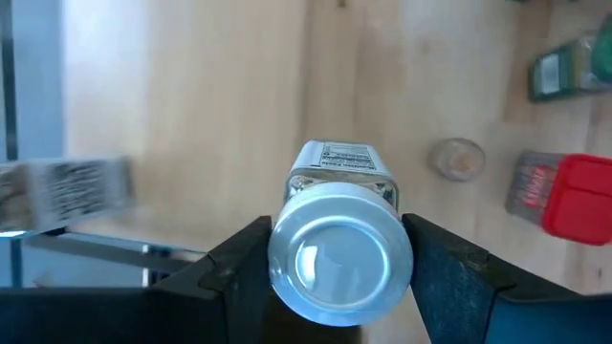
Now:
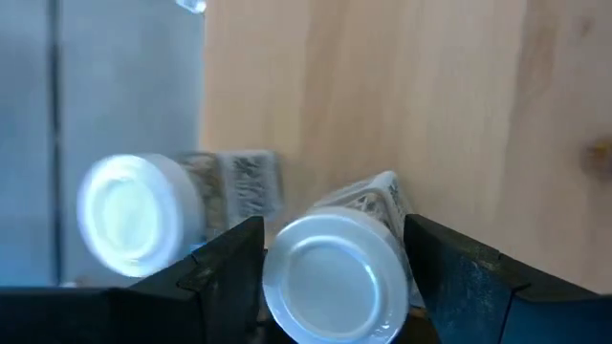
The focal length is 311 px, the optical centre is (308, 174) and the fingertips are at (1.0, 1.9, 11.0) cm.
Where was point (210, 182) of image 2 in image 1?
[11, 185]
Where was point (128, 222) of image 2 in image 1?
out of view
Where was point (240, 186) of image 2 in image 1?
[57, 188]
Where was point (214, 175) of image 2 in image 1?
[17, 180]
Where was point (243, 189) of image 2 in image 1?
[61, 190]
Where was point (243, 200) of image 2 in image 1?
[60, 199]
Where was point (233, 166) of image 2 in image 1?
[49, 172]
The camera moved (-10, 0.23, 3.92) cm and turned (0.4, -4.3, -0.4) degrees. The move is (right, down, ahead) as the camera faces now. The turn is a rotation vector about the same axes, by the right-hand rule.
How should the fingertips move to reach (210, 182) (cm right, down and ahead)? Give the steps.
Same point in image 1: (11, 185)
Lens distortion: small
With the camera's turn undone = (11, 185) rotated by (-0.4, 4.3, 0.4) degrees = (53, 185)
Shift in x = 53 − 210 = -157 px
Pixels from centre = 53 − 308 = -255 px
Depth = (focal length × move right − pixels from centre × move ahead) / shift = (311 × (-10) − (-255) × 3.92) / (-157) = (-3110 − (-999.6)) / (-157) = -2110.4 / (-157) = 13.4 cm
Right of the camera = (x − centre x) × depth / focal length = (210 − 308) × 13.4 / 311 = -4.2 cm
Down from the camera = (y − centre y) × depth / focal length = (182 − 174) × 13.4 / 311 = 0.3 cm
From the fingertips = (right, down, depth) − fingertips = (-4.2, 0.3, 13.4) − (1.0, 1.9, 11.0) = (-5.2, -1.6, 2.4) cm
Between the fingers? no
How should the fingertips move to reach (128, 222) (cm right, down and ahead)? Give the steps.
Same point in image 1: out of view, so can't triangulate
Estimated depth ≈ 10.6 cm
Right of the camera = (x − centre x) × depth / focal length = (128 − 308) × 10.6 / 311 = -6.1 cm
Down from the camera = (y − centre y) × depth / focal length = (222 − 174) × 10.6 / 311 = 1.6 cm
From the fingertips = (right, down, depth) − fingertips = (-6.1, 1.6, 10.6) − (1.0, 1.9, 11.0) = (-7.1, -0.3, -0.4) cm
Between the fingers? no
